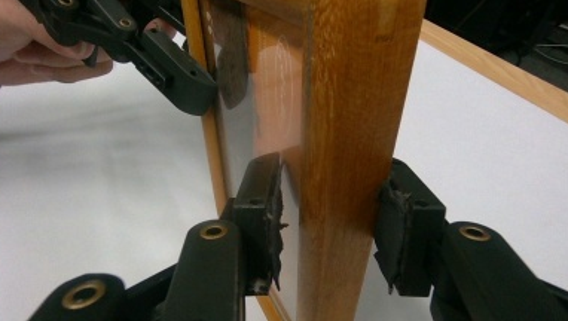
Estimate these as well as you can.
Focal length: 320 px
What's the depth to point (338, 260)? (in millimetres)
It's roughly 89 millimetres from the lens.

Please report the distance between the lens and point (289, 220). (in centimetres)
The camera is 9.8 centimetres from point (289, 220).

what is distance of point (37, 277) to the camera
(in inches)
Somewhere near 8.3 inches.

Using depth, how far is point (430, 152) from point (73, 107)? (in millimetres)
Straight line: 348 millimetres.

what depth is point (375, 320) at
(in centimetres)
The camera is 19.0 centimetres from point (375, 320).

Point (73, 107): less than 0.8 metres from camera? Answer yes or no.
Yes

